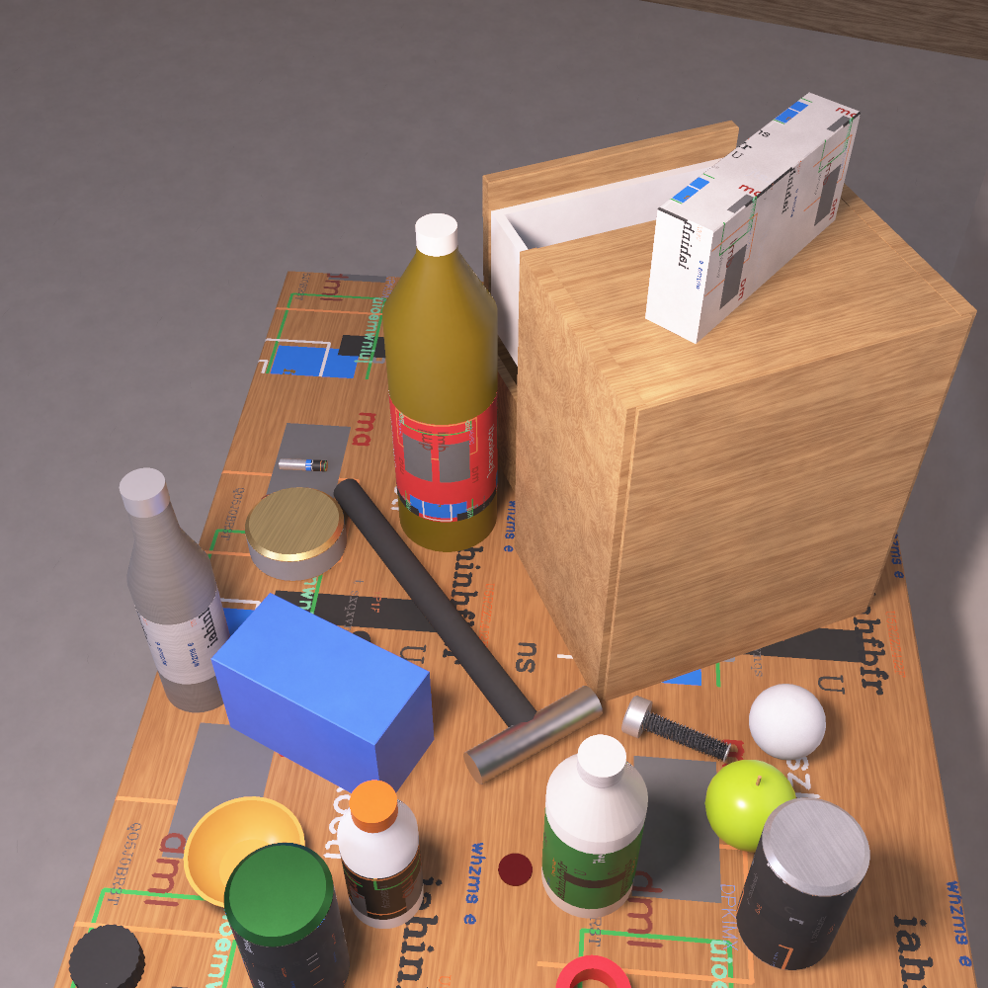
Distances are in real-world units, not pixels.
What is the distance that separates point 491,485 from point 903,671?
370 millimetres

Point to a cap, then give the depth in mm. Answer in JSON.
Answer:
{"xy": [107, 958], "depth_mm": 823}

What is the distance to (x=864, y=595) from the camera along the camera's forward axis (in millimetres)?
1020

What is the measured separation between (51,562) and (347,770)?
55.66 inches

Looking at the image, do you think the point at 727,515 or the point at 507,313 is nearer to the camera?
the point at 727,515

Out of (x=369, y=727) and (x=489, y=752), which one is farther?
(x=489, y=752)

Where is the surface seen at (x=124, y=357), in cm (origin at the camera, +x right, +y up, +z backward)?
(-74.9, 27.8, -251.4)

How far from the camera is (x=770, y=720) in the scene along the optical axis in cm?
91.4

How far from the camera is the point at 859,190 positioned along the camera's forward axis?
114.81 inches

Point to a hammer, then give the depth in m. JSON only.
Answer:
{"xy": [470, 652], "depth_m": 0.983}

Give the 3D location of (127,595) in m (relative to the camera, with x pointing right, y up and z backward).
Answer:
(-0.620, -0.172, -2.099)

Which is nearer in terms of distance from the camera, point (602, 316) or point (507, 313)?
point (602, 316)

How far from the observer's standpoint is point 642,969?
0.836 m

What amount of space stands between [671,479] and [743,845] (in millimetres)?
268

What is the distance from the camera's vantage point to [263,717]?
0.918 metres

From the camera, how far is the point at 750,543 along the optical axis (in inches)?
35.40

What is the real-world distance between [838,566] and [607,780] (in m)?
0.315

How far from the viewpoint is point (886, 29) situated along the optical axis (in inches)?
132.63

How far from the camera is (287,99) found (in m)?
3.197
